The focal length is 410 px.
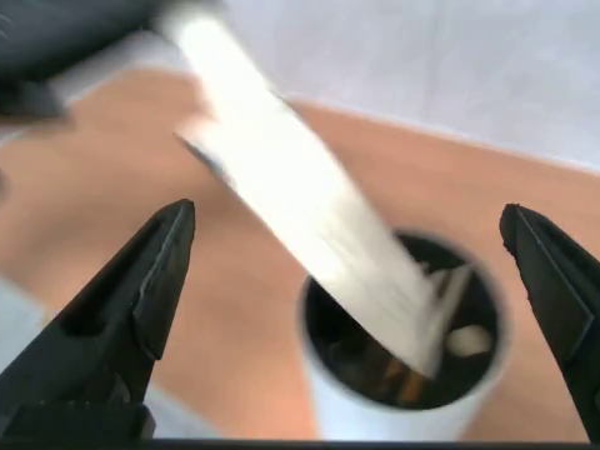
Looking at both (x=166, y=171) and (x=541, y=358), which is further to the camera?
(x=166, y=171)

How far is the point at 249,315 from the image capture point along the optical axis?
21.70 inches

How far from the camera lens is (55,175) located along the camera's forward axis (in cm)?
85.6

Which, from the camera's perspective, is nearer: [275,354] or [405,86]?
[275,354]

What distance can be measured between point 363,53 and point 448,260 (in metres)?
0.519

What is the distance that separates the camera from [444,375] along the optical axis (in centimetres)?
26.6

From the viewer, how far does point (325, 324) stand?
0.302 metres

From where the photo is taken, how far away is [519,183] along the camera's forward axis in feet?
2.142

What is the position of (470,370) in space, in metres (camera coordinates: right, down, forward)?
(0.114, 0.098, 0.267)

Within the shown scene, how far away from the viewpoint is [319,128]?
0.846m

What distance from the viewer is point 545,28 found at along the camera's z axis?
1.782 feet

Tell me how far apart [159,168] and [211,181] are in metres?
0.134

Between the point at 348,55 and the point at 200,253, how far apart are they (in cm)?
44.2

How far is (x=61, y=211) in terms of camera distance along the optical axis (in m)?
0.768

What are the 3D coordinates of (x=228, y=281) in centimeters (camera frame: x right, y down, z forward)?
(-10.3, 8.2, 59.6)

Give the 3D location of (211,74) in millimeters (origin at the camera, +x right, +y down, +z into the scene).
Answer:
(-35, -60, 164)

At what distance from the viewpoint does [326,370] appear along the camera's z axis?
0.264 m

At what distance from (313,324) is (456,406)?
0.359 ft

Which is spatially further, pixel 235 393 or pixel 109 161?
pixel 109 161

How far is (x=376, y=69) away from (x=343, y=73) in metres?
0.073

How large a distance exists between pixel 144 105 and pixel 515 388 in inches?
38.57
